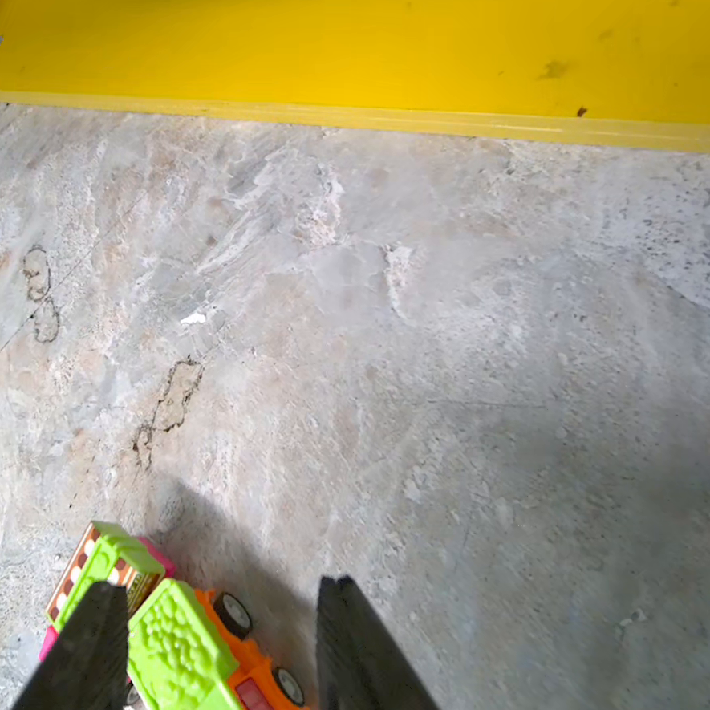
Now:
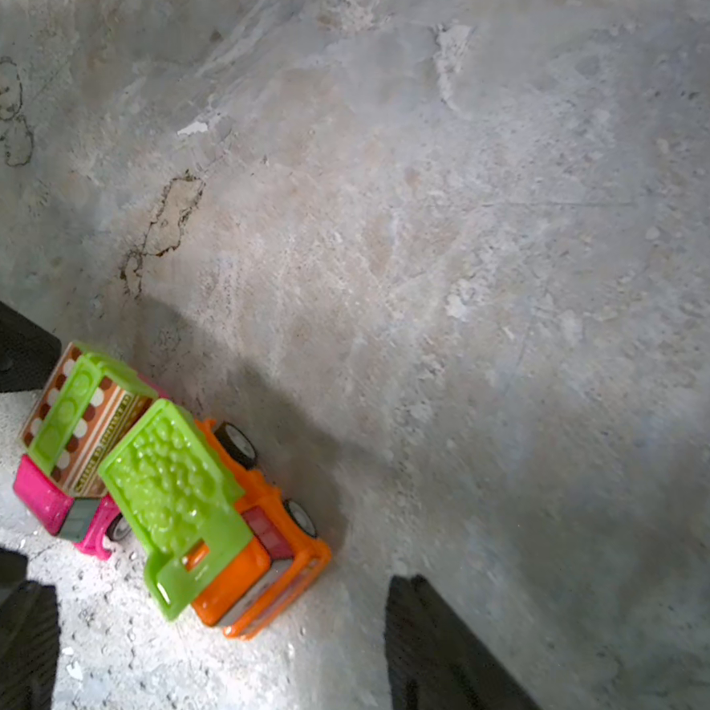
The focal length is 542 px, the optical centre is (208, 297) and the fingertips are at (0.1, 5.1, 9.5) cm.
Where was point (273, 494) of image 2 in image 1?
[264, 664]
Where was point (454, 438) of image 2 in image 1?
[416, 610]
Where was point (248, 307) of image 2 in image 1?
[241, 482]
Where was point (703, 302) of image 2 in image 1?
[604, 495]
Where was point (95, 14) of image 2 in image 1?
[112, 213]
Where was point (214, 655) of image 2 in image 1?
out of view
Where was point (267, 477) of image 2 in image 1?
[260, 645]
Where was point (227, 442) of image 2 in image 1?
[224, 613]
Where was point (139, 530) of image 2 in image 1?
[149, 702]
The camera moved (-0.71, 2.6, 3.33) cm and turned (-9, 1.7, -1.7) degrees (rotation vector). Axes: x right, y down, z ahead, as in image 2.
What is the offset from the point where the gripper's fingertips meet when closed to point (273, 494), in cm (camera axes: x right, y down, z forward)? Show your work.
In image 1: (264, 664)
Lens distortion: small, but non-square pixels can throw off triangulation
Depth ≈ 13.0 cm
Right of the camera ≈ 1.6 cm
Down from the camera ≈ 4.4 cm
From the fingertips = (right, down, depth) - fingertips = (1.6, 4.4, 13.0) - (0.1, 5.1, 9.5) = (1.5, -0.7, 3.5) cm
If I closed now, would that point be between the fingertips? no
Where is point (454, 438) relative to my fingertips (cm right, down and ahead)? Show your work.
In image 1: (416, 610)
Lens distortion: small
With the camera's turn undone = (416, 610) rotated by (9, -1.7, 1.7) degrees = (376, 508)
Shift in x = 376 - 454 = -78 px
Pixels from centre = 376 - 208 = 168 px
Depth = (focal length · move right - pixels from centre · move ahead) / shift = (542 · (-0.71) - 168 · 3.33) / (-78) = (-384.82 - 559.44) / (-78) = -944.26 / (-78) = 12.1 cm
Right of the camera ≈ 5.5 cm
Down from the camera ≈ 2.9 cm
From the fingertips = (right, down, depth) - fingertips = (5.5, 2.9, 12.1) - (0.1, 5.1, 9.5) = (5.4, -2.2, 2.6) cm
If I closed now, would that point be between the fingertips? no
